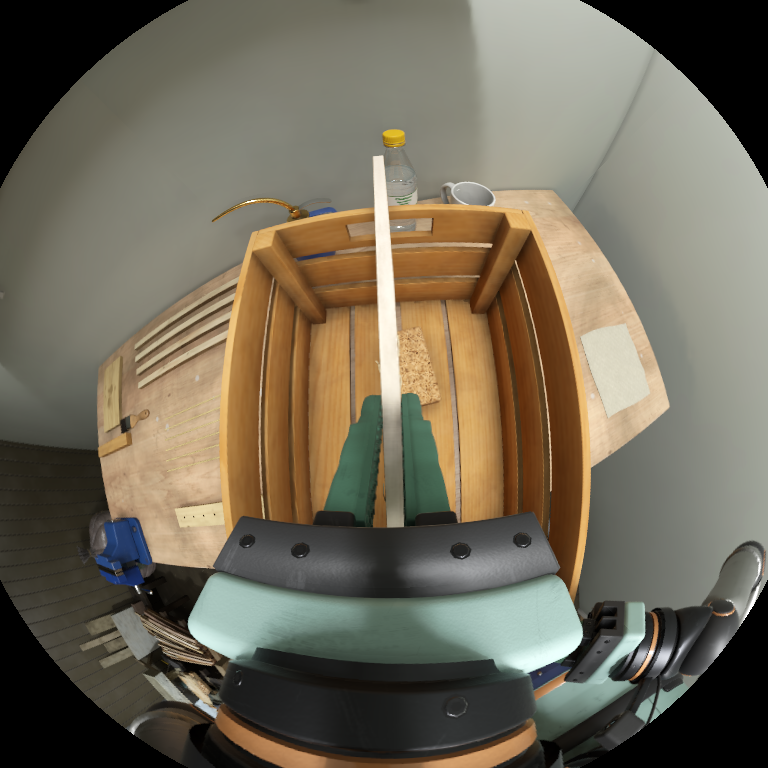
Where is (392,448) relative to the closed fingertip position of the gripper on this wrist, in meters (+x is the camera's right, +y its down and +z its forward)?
(0.000, 0.025, -0.015)

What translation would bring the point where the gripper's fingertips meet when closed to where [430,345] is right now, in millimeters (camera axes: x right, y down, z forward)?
(65, -72, 217)

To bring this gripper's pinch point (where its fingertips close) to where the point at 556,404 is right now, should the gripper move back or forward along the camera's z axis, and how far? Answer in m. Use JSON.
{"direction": "forward", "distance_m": 0.030}

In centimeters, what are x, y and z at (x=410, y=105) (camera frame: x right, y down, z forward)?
(4.2, -44.4, 24.0)

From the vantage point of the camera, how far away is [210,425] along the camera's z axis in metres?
0.407

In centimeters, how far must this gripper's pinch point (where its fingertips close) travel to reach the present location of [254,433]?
14.6

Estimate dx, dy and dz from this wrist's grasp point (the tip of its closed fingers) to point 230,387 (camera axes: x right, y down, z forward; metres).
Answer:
(-0.135, -0.011, 0.026)

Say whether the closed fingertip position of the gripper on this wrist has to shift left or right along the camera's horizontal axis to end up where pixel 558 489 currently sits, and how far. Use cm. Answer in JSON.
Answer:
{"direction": "right", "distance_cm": 15.3}

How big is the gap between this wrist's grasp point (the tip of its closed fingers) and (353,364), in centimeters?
24.5

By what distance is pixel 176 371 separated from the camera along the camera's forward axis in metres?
0.440

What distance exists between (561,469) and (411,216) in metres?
0.276

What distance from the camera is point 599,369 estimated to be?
14.16 inches

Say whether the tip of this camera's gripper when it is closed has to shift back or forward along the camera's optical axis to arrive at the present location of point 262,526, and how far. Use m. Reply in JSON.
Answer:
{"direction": "back", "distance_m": 0.111}

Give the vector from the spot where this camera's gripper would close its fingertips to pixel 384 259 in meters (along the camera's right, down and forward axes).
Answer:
(-0.005, -0.107, 0.012)

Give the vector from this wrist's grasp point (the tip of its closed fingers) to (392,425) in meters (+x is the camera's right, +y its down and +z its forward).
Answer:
(0.000, 0.011, -0.012)

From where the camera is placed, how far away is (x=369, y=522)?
8.0cm

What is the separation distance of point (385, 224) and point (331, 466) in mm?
318

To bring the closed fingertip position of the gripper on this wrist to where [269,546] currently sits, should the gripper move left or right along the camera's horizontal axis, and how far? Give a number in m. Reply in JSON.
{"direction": "left", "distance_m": 0.033}

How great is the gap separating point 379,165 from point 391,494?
305 mm

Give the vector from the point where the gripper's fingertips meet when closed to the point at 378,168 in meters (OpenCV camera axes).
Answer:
(-0.011, -0.240, 0.039)
